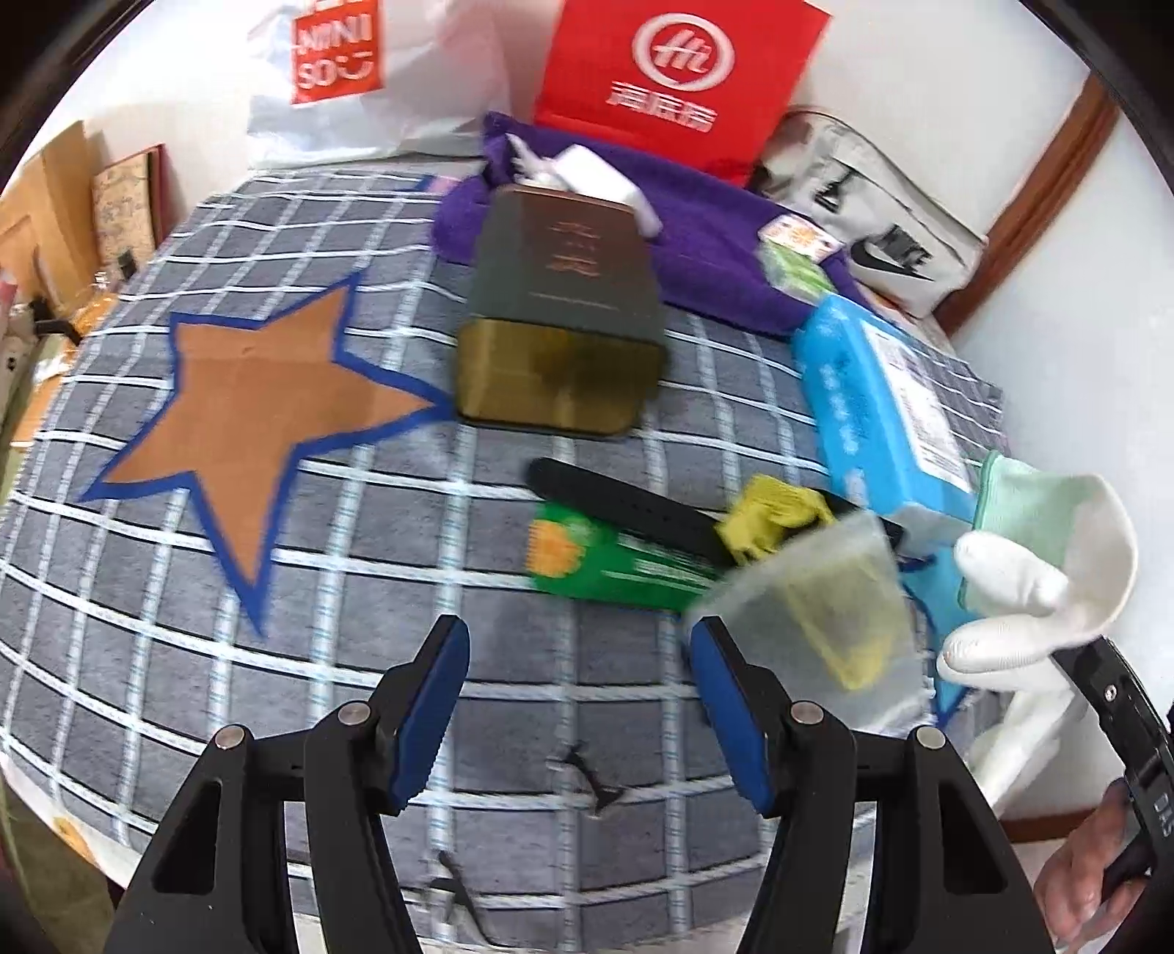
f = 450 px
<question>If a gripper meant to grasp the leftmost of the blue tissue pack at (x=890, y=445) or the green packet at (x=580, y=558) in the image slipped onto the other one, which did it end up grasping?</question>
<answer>The blue tissue pack</answer>
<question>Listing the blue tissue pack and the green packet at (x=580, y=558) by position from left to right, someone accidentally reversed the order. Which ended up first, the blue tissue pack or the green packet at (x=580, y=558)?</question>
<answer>The blue tissue pack</answer>
